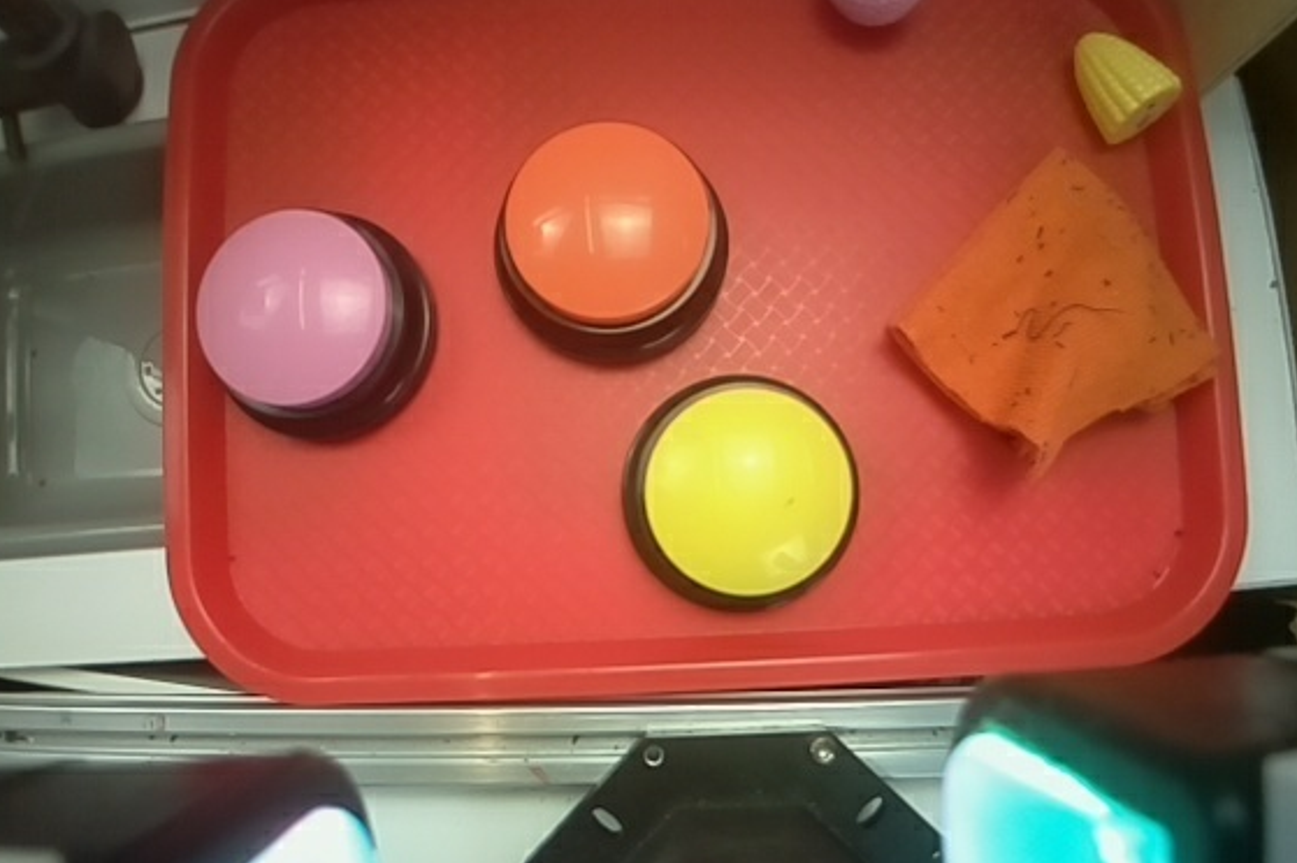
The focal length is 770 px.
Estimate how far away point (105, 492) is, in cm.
28.7
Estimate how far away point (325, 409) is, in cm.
27.2
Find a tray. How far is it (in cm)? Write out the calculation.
Pixel: (430, 629)
Edge pixels: (166, 332), (1227, 325)
Size in the image = sqrt((1227 - 166)**2 + (332 - 325)**2) = 1061 px
Physical size ~ 40.8 cm
Distance from the camera = focal length * physical size / size in the image = 770 * 40.8 / 1061 = 29.6 cm
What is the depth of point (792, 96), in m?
0.301
